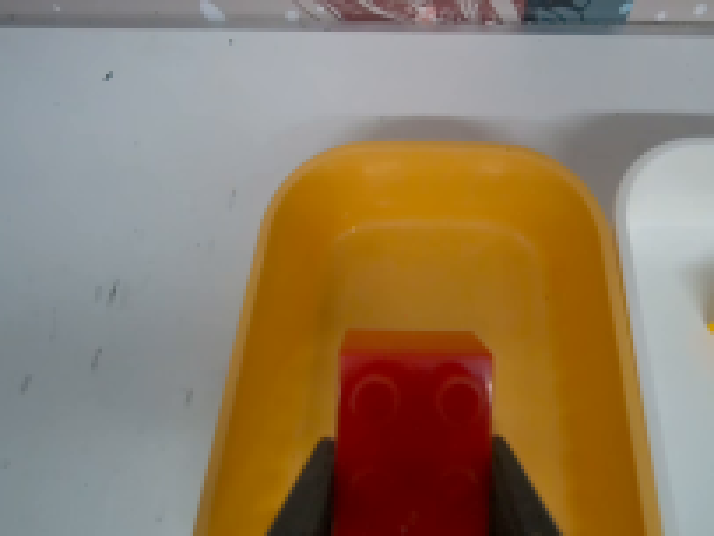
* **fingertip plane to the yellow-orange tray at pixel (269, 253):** 103 millimeters
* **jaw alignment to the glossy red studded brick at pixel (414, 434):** 1 millimeter right; 20 millimeters up
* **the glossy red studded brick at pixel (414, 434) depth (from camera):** 77 millimeters
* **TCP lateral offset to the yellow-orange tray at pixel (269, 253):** 65 millimeters left
